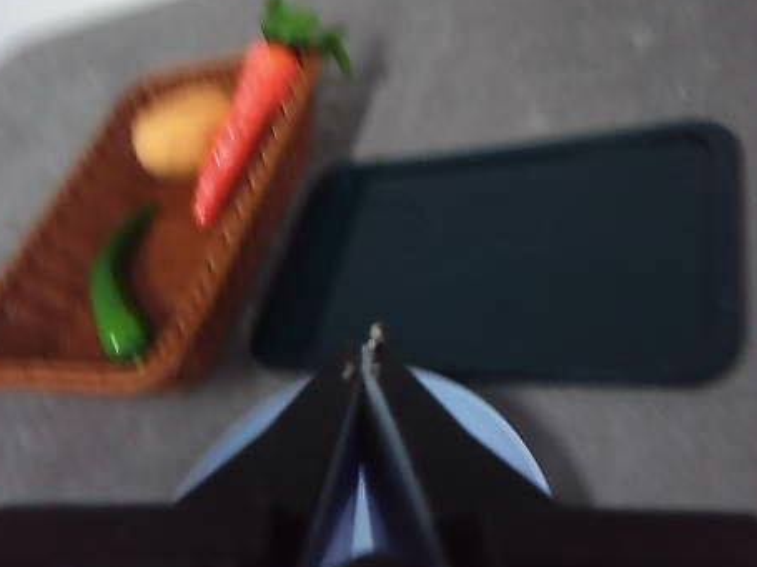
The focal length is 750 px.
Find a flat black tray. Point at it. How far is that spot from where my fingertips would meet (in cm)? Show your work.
Where the fingertips would meet: at (361, 361), depth ≈ 13.4 cm
Flat black tray: at (524, 253), depth ≈ 40.6 cm
Ahead = object depth − fingertip depth = 40.6 − 13.4 = 27.2 cm
Right of the fingertips ≈ 8.8 cm
Down from the fingertips ≈ -0.6 cm
Total distance = √(ahead² + right² + down²) = √(27.2² + 8.8² + (-0.6)²) = 28.6 cm
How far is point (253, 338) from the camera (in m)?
0.45
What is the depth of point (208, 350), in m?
0.44
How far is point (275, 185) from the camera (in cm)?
48.6
